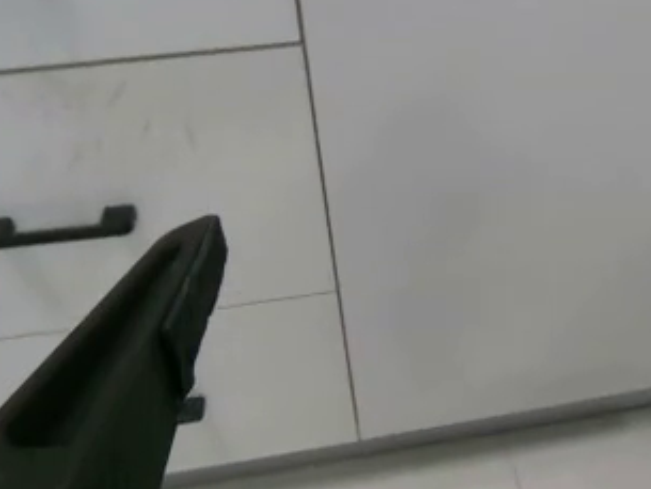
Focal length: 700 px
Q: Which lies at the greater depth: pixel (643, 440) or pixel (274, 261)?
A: pixel (643, 440)
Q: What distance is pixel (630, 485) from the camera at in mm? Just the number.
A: 737
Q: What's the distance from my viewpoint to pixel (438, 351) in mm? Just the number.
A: 641
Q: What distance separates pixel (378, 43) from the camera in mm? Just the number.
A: 463
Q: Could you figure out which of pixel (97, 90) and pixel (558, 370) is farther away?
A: pixel (558, 370)
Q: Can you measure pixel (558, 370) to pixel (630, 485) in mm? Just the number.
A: 195
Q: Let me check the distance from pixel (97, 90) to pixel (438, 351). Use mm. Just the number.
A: 353
